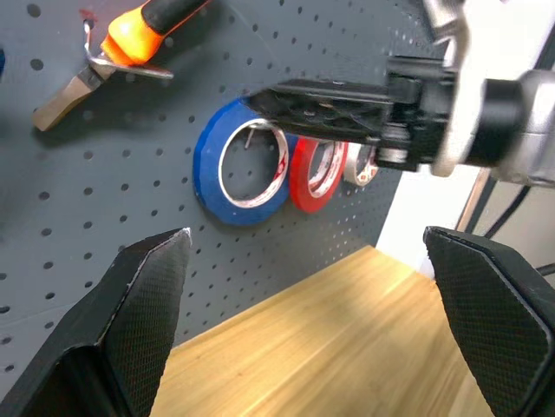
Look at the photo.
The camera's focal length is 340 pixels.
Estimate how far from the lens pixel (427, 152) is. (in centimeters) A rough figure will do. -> 17 cm
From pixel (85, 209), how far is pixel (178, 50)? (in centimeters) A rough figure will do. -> 12 cm
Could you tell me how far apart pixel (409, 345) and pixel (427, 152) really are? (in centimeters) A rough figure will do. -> 33 cm
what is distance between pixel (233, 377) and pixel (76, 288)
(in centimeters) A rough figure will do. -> 17 cm
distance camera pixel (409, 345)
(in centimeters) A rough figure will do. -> 42 cm
